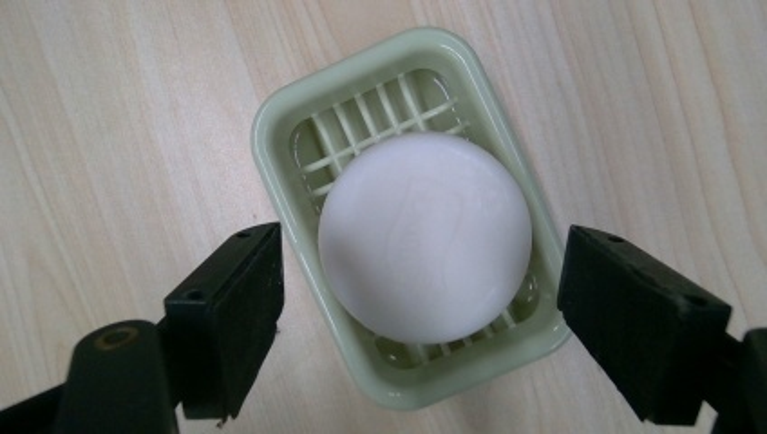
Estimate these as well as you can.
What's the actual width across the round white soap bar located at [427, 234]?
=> Somewhere near 6.3 cm.
